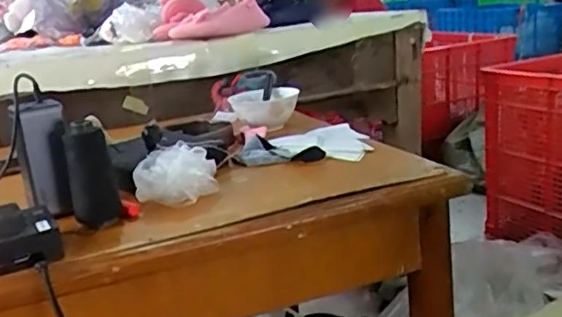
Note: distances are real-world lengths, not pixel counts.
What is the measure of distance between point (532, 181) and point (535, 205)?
7.2 cm

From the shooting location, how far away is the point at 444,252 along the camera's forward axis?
73.0cm

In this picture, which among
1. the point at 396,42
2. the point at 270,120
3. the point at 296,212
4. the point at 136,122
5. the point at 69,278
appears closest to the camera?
the point at 69,278

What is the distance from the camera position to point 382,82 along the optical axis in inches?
57.61

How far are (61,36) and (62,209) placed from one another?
1184mm

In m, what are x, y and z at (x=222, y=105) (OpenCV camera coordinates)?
(-0.117, -0.107, 1.177)

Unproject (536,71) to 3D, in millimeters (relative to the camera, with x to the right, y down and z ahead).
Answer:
(635, -215, 1453)

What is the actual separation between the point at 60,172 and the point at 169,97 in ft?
1.856

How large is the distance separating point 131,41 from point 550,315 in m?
1.081

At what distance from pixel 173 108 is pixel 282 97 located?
263 millimetres

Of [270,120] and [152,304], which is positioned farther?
[270,120]

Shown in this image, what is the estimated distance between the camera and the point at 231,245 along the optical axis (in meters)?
0.595

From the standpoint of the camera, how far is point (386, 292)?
143.8 centimetres

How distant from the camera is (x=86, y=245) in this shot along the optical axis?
582 millimetres

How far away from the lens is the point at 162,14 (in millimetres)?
1363

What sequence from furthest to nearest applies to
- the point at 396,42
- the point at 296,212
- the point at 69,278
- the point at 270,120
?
the point at 396,42 → the point at 270,120 → the point at 296,212 → the point at 69,278

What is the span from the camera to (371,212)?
0.647m

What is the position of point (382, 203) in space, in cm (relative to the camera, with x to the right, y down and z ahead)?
(11.6, 5.1, 66.8)

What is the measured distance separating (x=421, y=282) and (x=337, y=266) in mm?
155

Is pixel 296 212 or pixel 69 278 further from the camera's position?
pixel 296 212

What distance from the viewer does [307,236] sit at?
0.620 m

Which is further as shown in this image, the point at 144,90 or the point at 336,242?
the point at 144,90

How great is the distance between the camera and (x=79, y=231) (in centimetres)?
62.1
